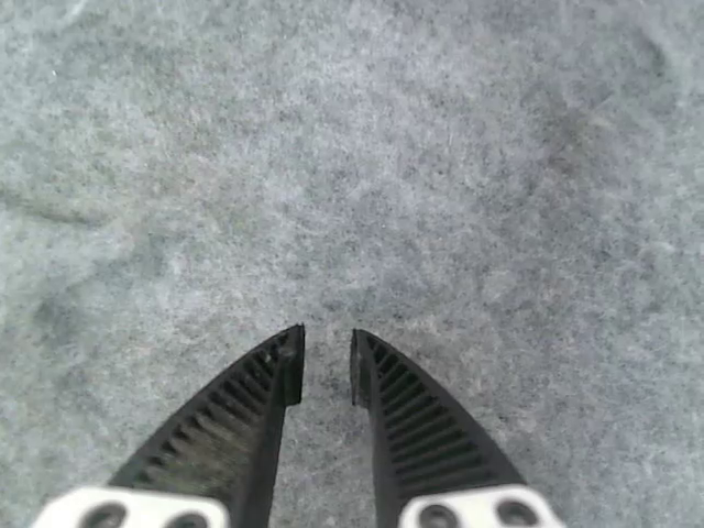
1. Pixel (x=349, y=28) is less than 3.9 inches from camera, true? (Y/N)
N
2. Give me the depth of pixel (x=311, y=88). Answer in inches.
5.7 inches
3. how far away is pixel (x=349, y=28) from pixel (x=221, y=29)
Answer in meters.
0.037 meters
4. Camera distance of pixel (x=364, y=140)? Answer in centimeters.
14.4 centimeters
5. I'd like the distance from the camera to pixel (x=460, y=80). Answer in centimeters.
14.9 centimeters
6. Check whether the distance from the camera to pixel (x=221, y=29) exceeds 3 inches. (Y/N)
Y
